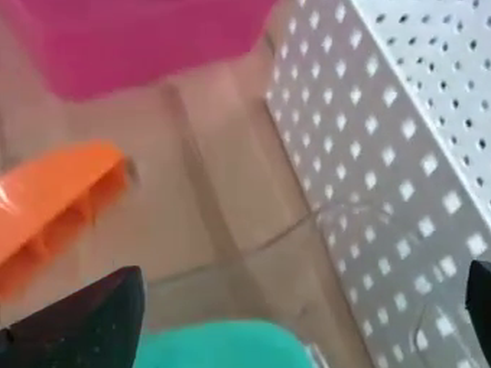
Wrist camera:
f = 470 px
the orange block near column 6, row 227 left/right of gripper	left
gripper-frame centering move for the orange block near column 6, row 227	left 13.9 centimetres and down 3.1 centimetres
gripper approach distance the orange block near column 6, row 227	11.3 centimetres
